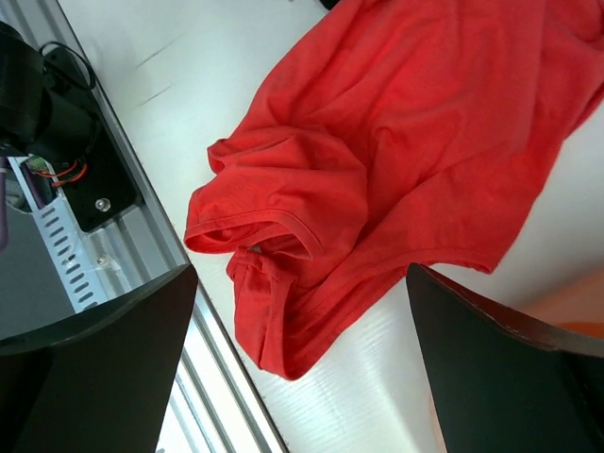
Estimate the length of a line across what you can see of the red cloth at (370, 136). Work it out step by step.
Real span ≈ 24.9 cm
Edges: (279, 63), (508, 247)
Apparent span = √((508 − 279)² + (247 − 63)²) = 294 px
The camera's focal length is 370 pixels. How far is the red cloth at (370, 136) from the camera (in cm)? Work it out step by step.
Depth = focal length × real span ÷ apparent span = 370 × 24.9 ÷ 294 = 31.3 cm
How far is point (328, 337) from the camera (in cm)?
31.3
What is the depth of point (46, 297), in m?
0.373
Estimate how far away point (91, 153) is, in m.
0.370
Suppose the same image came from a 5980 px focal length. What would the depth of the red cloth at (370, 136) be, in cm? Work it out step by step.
Depth = focal length × real span ÷ apparent span = 5980 × 24.9 ÷ 294 = 506.5 cm
